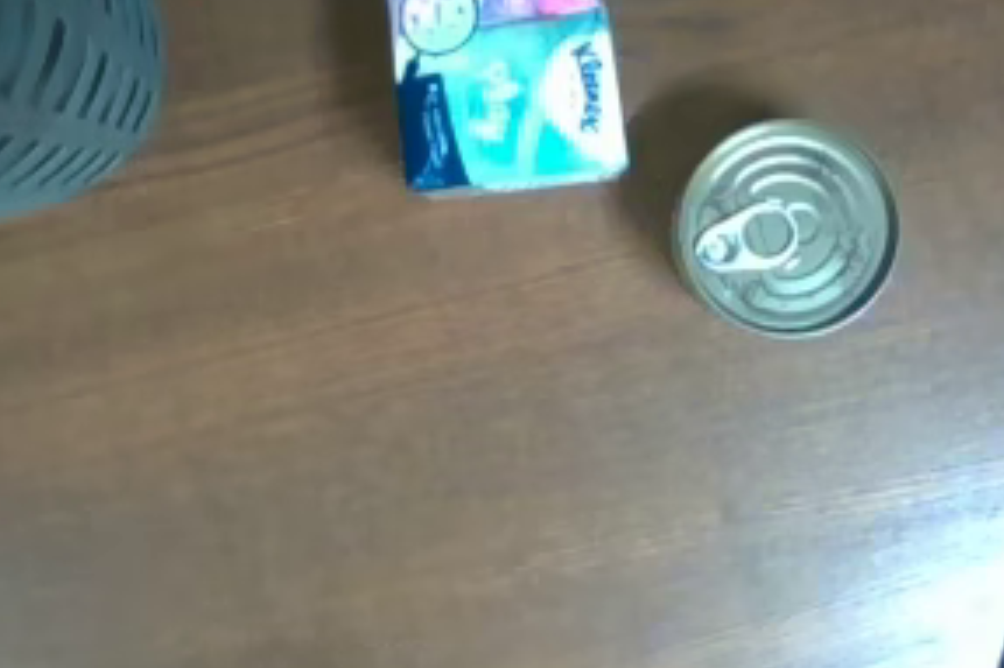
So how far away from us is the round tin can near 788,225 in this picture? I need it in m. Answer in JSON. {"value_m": 0.395}
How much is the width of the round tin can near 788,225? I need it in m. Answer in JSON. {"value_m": 0.075}
